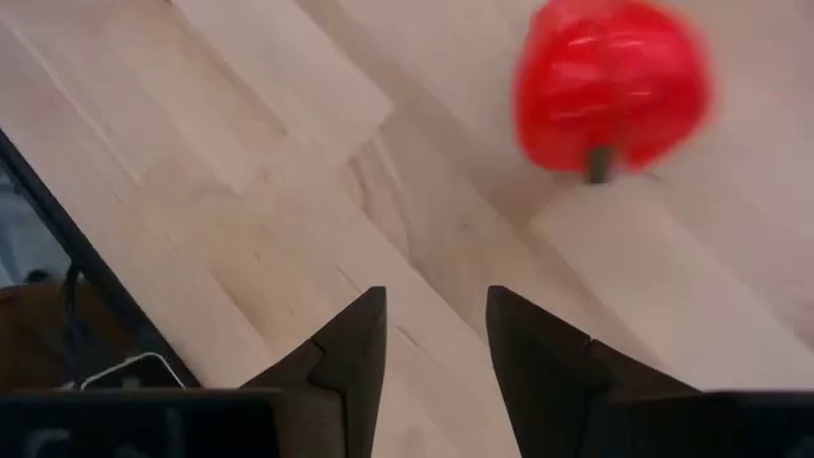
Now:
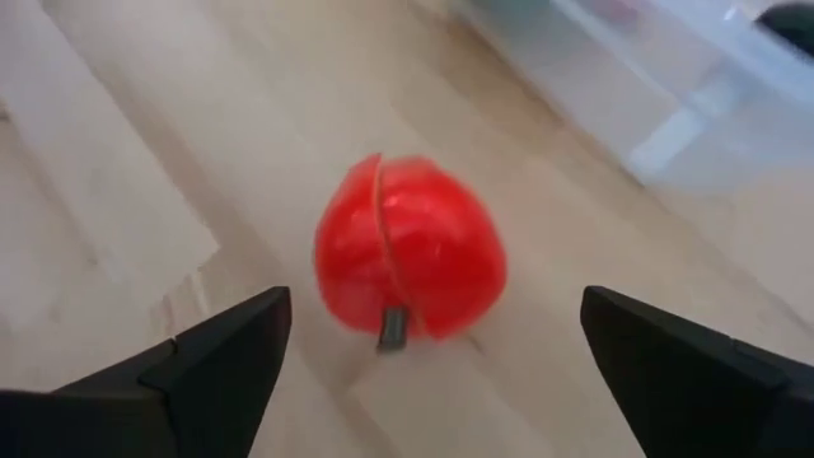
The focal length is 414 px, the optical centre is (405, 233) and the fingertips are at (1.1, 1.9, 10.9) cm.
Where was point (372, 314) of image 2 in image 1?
[577, 156]
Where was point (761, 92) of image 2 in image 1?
out of view
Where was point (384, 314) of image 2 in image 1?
[591, 155]
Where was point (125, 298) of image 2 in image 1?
[318, 161]
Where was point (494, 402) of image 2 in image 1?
[672, 227]
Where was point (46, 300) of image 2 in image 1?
[255, 166]
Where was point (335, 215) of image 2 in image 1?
[537, 65]
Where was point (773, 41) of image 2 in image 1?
out of view
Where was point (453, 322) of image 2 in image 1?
[654, 155]
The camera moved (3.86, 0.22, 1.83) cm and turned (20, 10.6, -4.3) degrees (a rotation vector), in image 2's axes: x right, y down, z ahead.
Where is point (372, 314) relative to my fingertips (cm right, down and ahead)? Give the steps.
In image 1: (577, 156)
Lens distortion: small
Corrected for the turn = (577, 156) rotated by (-20, -10.6, 4.3) degrees = (492, 312)
Shift in x = 492 − 372 = 120 px
Pixels from centre = 492 − 405 = 87 px
Depth = (focal length × move right − pixels from centre × move ahead) / shift = (414 × 3.86 − 87 × 1.83) / 120 = (1598.04 − 159.21) / 120 = 1438.83 / 120 = 12.0 cm
Right of the camera = (x − centre x) × depth / focal length = (372 − 405) × 12.0 / 414 = -1.0 cm
Down from the camera = (y − centre y) × depth / focal length = (314 − 233) × 12.0 / 414 = 2.3 cm
From the fingertips = (right, down, depth) − fingertips = (-1.0, 2.3, 12.0) − (1.1, 1.9, 10.9) = (-2.1, 0.4, 1.1) cm
Between the fingers? maybe
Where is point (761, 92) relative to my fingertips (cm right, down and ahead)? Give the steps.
In image 1: out of view, so can't triangulate
Estimated depth ≈ 15.9 cm
Right of the camera ≈ 13.9 cm
Down from the camera ≈ -5.5 cm
From the fingertips = (right, down, depth) − fingertips = (13.9, -5.5, 15.9) − (1.1, 1.9, 10.9) = (12.8, -7.4, 5.0) cm
Between the fingers? no
